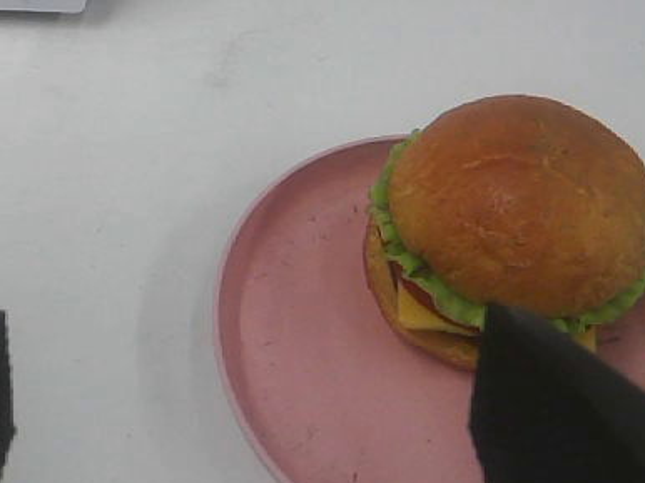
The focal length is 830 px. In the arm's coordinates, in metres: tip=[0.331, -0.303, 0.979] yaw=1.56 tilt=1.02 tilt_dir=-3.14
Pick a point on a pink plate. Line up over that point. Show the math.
Pink plate: pixel (306, 370)
Going straight down, the gripper lands: below the image
Offset right in the image ≈ 0.030 m
Offset up in the image ≈ 0.104 m
Image right, in the arm's axes = (cos(yaw), sin(yaw)) = (cos(1.56), sin(1.56)) = (0.011, 1.000)
Image up, in the arm's axes = (-sin(yaw), cos(yaw)) = (-1.000, 0.011)
Move = offset right × image right + offset up × image up = 0.030 × (0.011, 1.000) + 0.104 × (-1.000, 0.011) = (-0.104, 0.031) m
Goal = tip + move = (0.331, -0.303) + (-0.104, 0.031) = (0.227, -0.272) m
Length of the move = √((-0.104)² + 0.031²) = 0.109 m
Lined up already (within 0.02 m)? 0.109 ≥ 0.02, so no
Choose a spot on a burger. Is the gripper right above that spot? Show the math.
Burger: pixel (513, 224)
Going straight down, the gripper lands: below the image
Offset right in the image ≈ 0.105 m
Offset up in the image ≈ 0.123 m
Image right, in the arm's axes = (cos(yaw), sin(yaw)) = (cos(1.56), sin(1.56)) = (0.011, 1.000)
Image up, in the arm's axes = (-sin(yaw), cos(yaw)) = (-1.000, 0.011)
Move = offset right × image right + offset up × image up = 0.105 × (0.011, 1.000) + 0.123 × (-1.000, 0.011) = (-0.122, 0.106) m
Goal = tip + move = (0.331, -0.303) + (-0.122, 0.106) = (0.209, -0.197) m
Length of the move = √((-0.122)² + 0.106²) = 0.162 m
Lined up (within 0.02 m)? 0.162 ≥ 0.02, so no
